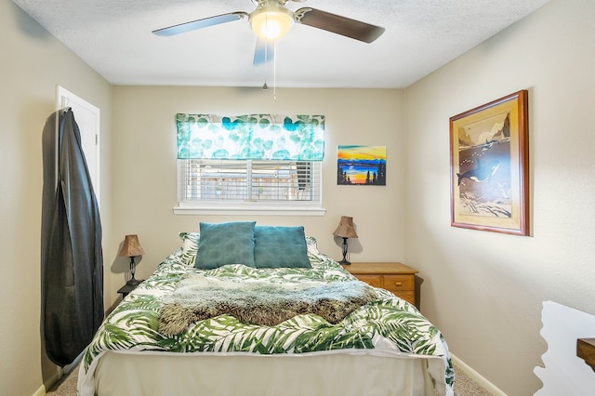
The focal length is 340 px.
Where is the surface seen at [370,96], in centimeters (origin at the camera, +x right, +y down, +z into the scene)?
(79, -110, 365)

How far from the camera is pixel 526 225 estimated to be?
6.86ft

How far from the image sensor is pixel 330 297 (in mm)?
1841

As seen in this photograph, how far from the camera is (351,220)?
11.5 feet

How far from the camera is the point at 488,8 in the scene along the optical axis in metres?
2.04

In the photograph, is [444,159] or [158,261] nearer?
[444,159]

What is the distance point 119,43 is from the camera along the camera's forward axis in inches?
99.9

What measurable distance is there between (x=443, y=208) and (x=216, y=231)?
2.02m

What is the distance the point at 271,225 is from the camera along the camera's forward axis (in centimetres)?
359

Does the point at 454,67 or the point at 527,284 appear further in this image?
the point at 454,67

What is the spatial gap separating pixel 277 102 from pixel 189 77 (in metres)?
0.91

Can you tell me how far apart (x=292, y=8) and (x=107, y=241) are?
277cm

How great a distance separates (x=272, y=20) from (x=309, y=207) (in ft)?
7.12

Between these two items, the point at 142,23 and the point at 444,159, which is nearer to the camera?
the point at 142,23

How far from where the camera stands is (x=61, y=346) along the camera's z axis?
2277 mm

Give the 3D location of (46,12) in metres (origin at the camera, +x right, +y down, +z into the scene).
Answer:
(-1.56, -1.16, 2.10)

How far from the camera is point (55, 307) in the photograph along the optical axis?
2271mm

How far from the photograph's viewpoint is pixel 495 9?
80.6 inches

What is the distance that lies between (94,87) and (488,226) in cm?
350

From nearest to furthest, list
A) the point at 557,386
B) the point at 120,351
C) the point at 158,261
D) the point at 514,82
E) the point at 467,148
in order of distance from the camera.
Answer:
the point at 120,351 → the point at 557,386 → the point at 514,82 → the point at 467,148 → the point at 158,261

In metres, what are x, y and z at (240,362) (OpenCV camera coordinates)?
(-0.27, 0.78, 1.60)

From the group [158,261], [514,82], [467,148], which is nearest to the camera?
[514,82]

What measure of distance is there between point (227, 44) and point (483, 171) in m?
2.13
